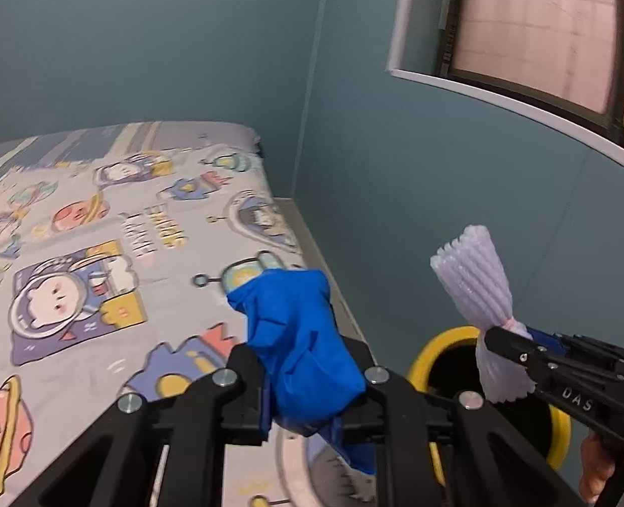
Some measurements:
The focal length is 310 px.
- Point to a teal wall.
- (423, 202)
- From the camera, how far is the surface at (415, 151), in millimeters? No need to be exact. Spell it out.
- Seven hundred sixty-three millimetres
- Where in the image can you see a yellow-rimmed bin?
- (438, 350)
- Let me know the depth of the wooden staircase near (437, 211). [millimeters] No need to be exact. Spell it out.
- Not in frame
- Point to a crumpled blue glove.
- (299, 348)
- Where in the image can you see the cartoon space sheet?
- (61, 283)
